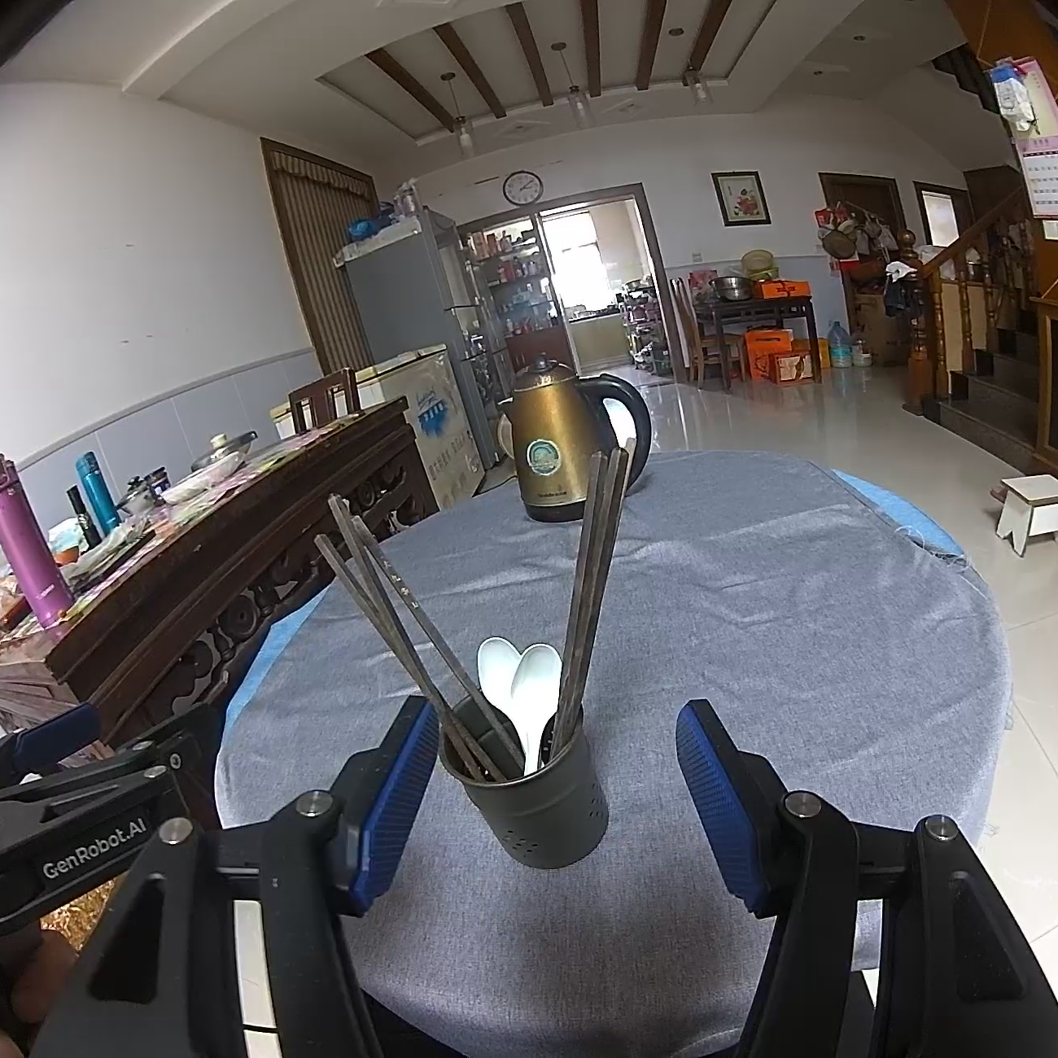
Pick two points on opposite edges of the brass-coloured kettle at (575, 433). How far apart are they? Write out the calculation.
True span ≈ 19.6 cm
Edge pixels: (513, 448), (648, 417)
Span in pixels = √((648 − 513)² + (448 − 417)²) = 139 px
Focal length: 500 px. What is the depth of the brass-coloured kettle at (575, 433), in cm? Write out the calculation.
Depth = focal length × true span / span in pixels = 500 × 19.6 / 139 = 70.5 cm
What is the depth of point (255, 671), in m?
0.539
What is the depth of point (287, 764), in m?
0.396
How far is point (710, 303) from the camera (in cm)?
349.5
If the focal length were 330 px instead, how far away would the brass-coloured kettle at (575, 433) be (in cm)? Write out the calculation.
Depth = focal length × true span / span in pixels = 330 × 19.6 / 139 = 46.5 cm
